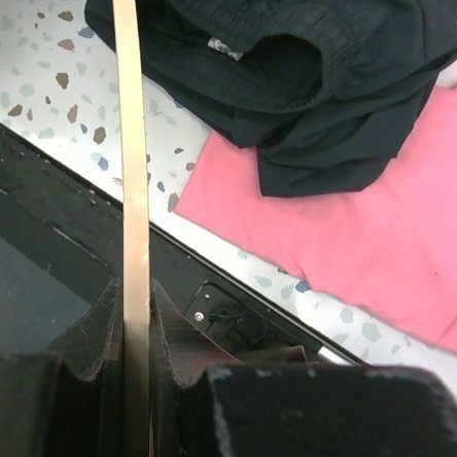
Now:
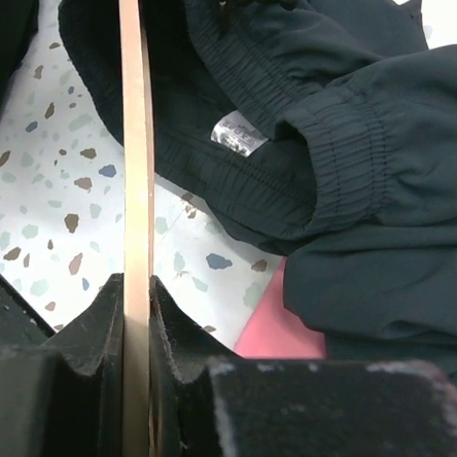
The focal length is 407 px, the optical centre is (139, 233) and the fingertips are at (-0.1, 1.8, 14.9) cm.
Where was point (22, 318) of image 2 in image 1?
[37, 160]
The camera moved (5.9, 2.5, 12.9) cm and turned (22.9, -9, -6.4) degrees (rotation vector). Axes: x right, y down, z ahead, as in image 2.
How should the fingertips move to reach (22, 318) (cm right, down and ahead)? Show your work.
Same point in image 1: (37, 160)
Lens distortion: small
Corrected for the turn = (37, 160) rotated by (-22.9, 9, 6.4) degrees = (103, 317)
Disparity in x = 103 - 22 = 81 px
Pixels from centre = 103 - 139 = -36 px
Depth = (focal length × move right - pixels from centre × move ahead) / disparity = (407 × 5.9 - (-36) × 12.9) / 81 = (2401.3 - (-464.4)) / 81 = 2865.7 / 81 = 35.4 cm
Right of the camera ≈ -10.3 cm
Down from the camera ≈ 7.4 cm
Offset = (right, down, depth) - fingertips = (-10.3, 7.4, 35.4) - (-0.1, 1.8, 14.9) = (-10.2, 5.6, 20.5) cm
Would the fingertips close on that exact spot? no
